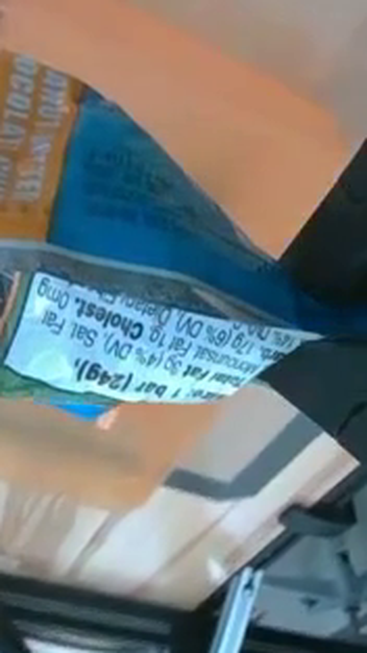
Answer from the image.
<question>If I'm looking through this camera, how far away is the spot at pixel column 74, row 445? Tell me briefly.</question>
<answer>466 millimeters or so.</answer>
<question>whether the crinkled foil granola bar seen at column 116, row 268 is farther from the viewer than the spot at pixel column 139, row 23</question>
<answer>No.</answer>
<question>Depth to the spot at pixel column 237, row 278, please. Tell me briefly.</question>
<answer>Depth: 80 millimeters.</answer>
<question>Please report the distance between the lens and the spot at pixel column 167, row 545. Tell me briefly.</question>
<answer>566 millimeters or so.</answer>
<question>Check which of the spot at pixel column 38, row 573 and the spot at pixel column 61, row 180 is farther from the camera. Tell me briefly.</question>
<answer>The spot at pixel column 38, row 573 is further away.</answer>
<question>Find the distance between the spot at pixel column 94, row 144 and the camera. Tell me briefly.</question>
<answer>It's 76 millimeters away.</answer>
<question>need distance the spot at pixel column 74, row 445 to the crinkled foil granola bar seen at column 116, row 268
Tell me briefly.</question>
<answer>~409 millimeters</answer>
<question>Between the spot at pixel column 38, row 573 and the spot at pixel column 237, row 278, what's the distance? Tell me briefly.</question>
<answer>Roughly 586 millimeters in a straight line.</answer>
